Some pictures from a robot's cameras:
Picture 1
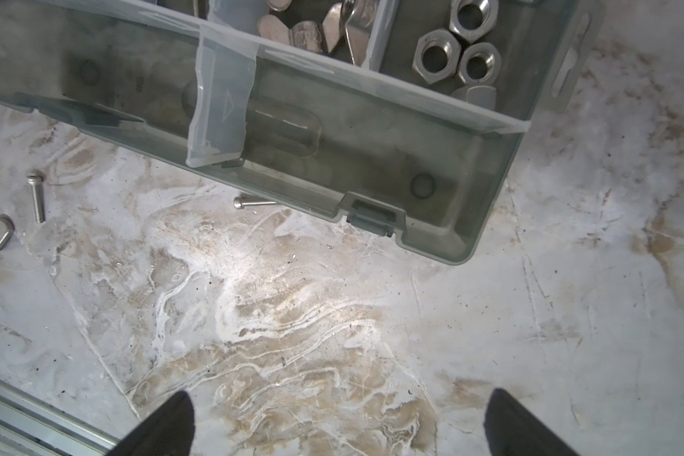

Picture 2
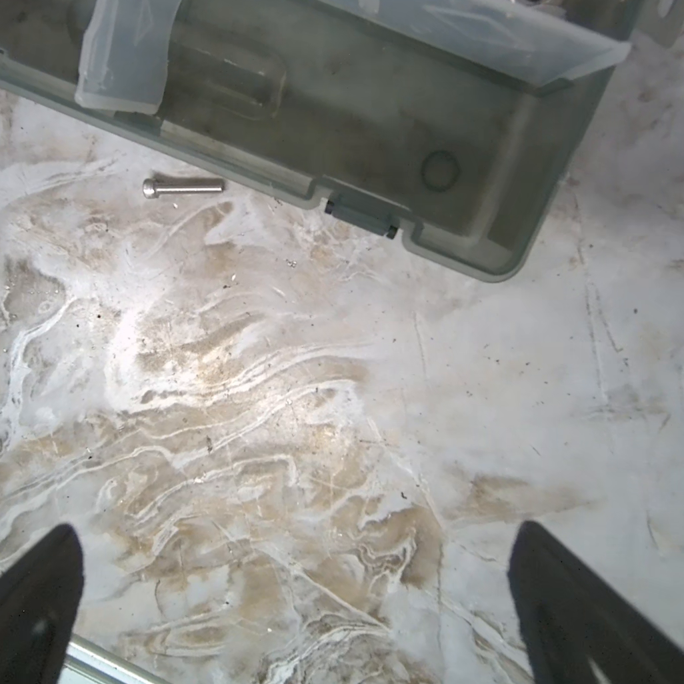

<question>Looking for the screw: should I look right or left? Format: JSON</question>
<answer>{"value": "left"}</answer>
